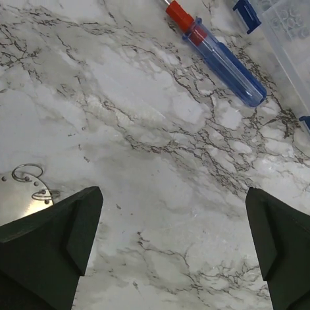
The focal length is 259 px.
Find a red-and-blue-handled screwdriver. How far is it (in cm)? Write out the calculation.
Pixel: (217, 54)
Edge pixels: (203, 58), (221, 43)
Size in the image = sqrt((221 - 203)^2 + (58 - 43)^2) = 23 px
Actual size ≈ 2.1 cm
Depth = focal length * actual size / size in the image = 259 * 2.1 / 23 = 23.6 cm
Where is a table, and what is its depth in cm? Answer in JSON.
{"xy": [105, 99], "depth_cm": 23.6}
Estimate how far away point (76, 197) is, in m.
0.121
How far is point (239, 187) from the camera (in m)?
0.267
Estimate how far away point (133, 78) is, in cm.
23.9
